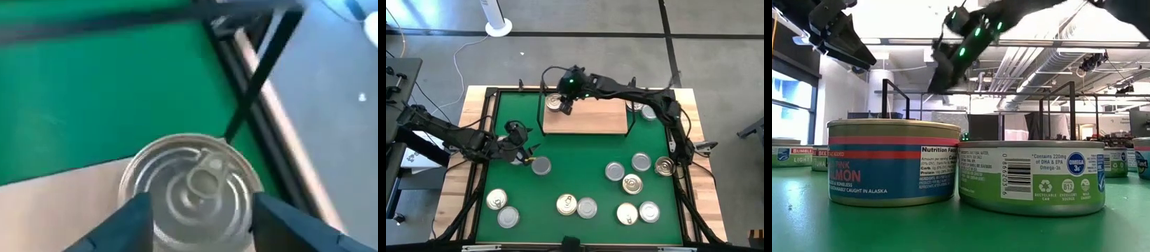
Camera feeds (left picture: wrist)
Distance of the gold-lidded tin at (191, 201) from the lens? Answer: 206 millimeters
